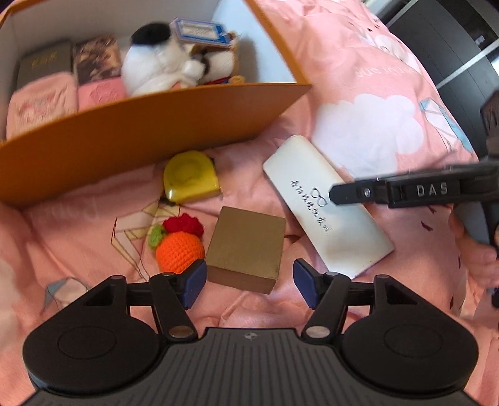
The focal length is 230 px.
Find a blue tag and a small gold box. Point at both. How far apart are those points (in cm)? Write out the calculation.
Blue tag: at (200, 31), depth ≈ 17.3 cm
Small gold box: at (246, 248), depth ≈ 18.0 cm
Gap in the image plane ≈ 20.7 cm
Depth gap = 18.0 - 17.3 = 0.7 cm
Straight-line distance = √(gap in the image plane² + depth gap²) = √(20.7² + 0.7²) = 20.7 cm
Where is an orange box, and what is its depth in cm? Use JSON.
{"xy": [140, 131], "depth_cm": 14.6}
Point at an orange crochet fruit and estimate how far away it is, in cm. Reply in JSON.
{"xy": [179, 250], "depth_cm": 16.8}
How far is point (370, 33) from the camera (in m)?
0.373
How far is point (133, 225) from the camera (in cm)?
18.6
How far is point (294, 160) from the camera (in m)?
0.233
